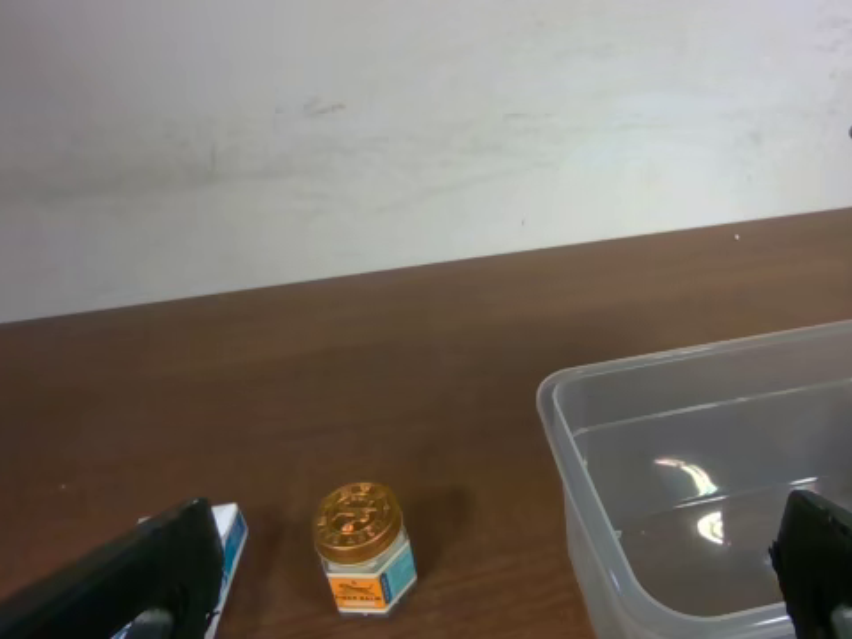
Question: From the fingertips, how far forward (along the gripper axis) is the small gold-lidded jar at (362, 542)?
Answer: Around 109 millimeters forward.

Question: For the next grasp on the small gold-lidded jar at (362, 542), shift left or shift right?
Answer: From what I can see, left.

